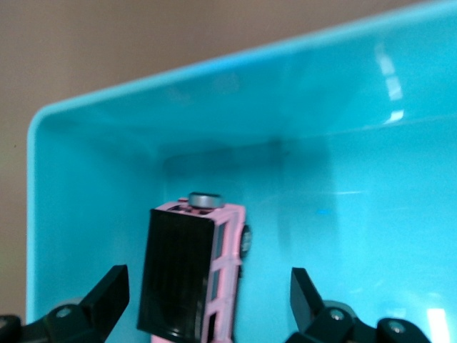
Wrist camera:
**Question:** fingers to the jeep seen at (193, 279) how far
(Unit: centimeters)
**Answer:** 1.7 cm

